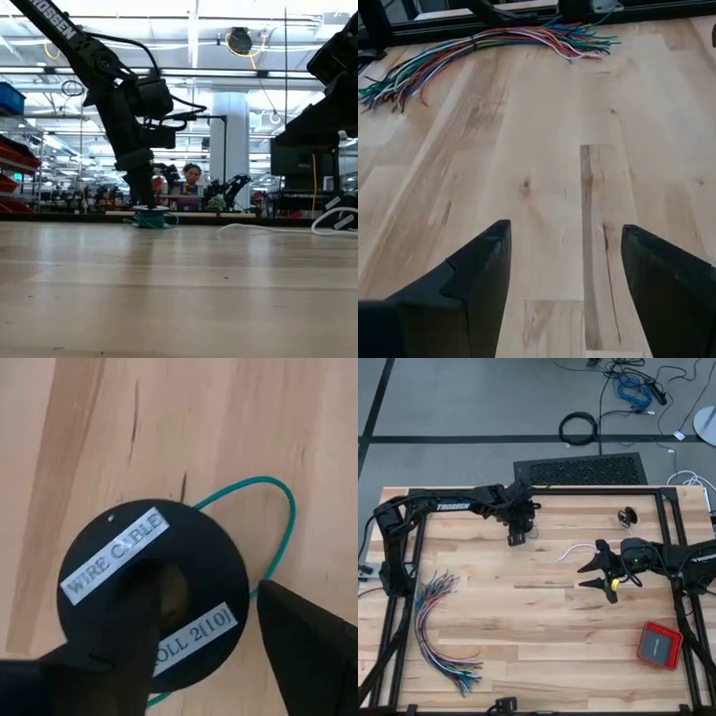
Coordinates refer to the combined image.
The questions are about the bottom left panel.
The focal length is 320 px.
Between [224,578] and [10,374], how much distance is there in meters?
0.146

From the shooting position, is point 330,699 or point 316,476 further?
point 316,476

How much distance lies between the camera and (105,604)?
0.104m

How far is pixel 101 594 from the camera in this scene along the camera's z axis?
0.104 metres

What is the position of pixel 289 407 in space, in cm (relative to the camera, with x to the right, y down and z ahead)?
(4.9, -5.8, 14.2)

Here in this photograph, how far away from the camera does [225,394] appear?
0.146m

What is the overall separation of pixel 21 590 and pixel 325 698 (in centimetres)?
13.7

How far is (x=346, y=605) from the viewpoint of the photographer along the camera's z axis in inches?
5.29

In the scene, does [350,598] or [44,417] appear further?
[44,417]

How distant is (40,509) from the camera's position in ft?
0.504

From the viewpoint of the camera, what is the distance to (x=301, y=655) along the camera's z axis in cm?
7.5

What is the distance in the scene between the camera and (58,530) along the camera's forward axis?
5.98 inches

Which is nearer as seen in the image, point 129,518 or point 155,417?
point 129,518

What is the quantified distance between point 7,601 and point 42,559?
27mm

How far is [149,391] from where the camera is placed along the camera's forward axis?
0.150 m

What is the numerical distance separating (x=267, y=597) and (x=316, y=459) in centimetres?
7.7

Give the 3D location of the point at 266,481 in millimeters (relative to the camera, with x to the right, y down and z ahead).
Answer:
(38, -24, 141)
